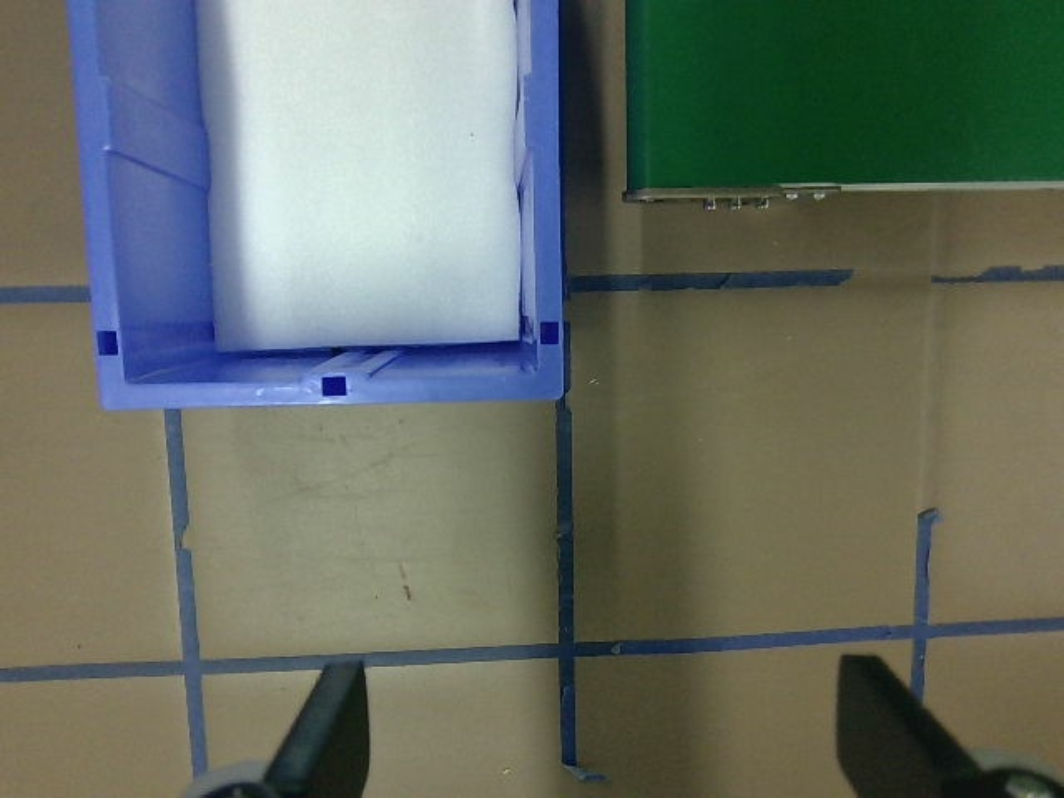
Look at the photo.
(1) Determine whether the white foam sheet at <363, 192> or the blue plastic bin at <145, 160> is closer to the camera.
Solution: blue plastic bin
